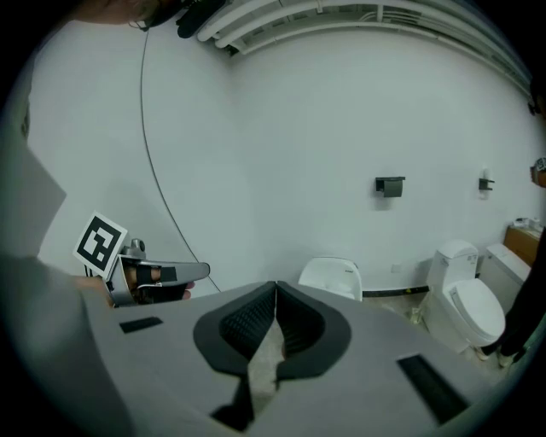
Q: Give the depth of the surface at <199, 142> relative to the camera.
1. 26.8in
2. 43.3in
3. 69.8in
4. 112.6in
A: 1.
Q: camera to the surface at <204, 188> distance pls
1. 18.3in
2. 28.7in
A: 2.
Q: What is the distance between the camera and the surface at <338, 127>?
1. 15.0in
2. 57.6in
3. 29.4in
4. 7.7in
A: 3.
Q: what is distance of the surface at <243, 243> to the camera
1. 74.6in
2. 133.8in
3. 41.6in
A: 3.
